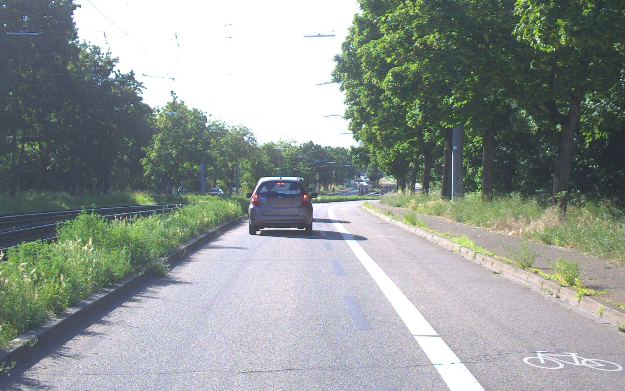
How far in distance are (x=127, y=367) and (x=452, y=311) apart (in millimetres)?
5033

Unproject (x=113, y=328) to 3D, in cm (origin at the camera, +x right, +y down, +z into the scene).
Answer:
(-192, 133, 1088)

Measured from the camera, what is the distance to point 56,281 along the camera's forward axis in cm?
1197

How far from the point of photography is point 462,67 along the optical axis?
1055 inches

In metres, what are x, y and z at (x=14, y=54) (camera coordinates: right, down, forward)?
(-15.52, -7.16, 58.59)

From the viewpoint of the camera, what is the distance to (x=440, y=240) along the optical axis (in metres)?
28.0

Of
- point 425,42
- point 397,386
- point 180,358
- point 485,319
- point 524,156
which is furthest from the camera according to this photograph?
point 524,156

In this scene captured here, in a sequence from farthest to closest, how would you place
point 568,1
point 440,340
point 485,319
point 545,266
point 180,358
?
point 545,266 > point 568,1 > point 485,319 > point 440,340 > point 180,358

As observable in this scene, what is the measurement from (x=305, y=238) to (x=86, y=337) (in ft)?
54.7

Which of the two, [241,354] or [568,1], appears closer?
[241,354]

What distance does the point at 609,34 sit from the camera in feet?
48.0

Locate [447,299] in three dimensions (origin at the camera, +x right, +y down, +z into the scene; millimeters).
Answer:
(1693, 1328, 13806)

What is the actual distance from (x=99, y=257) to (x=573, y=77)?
16190 millimetres

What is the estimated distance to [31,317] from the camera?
385 inches

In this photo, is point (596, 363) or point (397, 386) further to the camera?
point (596, 363)

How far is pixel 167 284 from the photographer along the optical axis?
15308 mm

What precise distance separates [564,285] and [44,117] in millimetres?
55105

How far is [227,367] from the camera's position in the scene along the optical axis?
869 cm

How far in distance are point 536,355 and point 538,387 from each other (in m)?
1.43

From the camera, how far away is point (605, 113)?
34.6 meters

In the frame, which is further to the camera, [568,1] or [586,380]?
[568,1]

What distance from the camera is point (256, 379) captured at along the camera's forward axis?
27.1ft

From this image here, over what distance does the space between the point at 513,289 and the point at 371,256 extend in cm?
550
